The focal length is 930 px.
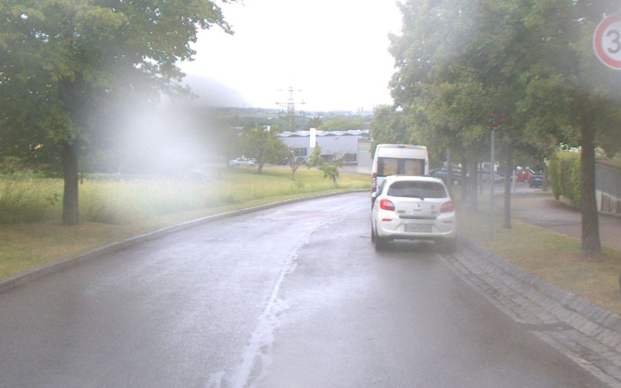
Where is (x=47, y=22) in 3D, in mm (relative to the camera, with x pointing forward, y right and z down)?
(15469, -4427, -2761)

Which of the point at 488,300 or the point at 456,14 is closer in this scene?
the point at 488,300

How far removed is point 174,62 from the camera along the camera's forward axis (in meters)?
21.3

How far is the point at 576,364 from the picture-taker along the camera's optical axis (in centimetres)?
763

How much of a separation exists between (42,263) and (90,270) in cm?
73

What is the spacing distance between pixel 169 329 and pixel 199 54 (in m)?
13.9

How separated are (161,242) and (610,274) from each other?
1057 centimetres

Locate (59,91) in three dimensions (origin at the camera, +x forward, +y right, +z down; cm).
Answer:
(1772, -483, -188)

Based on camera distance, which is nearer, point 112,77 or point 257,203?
point 112,77

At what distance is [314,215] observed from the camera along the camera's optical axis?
32175mm

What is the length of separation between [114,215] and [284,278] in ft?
32.2

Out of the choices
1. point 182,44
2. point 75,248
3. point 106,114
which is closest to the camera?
point 75,248

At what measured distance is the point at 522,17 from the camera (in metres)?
11.8

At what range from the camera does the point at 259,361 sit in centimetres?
770

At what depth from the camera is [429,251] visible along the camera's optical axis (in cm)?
1855

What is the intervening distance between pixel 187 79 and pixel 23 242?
8396mm

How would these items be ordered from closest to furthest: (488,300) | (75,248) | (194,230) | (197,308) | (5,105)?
1. (197,308)
2. (488,300)
3. (75,248)
4. (5,105)
5. (194,230)

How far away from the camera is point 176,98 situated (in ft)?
74.7

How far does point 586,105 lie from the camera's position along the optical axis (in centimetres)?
1243

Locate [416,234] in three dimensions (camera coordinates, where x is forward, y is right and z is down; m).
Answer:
(18.41, 2.11, 0.77)

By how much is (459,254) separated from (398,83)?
1113 centimetres

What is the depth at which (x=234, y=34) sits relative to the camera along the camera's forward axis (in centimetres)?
1907

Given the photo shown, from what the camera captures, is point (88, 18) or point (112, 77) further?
point (112, 77)
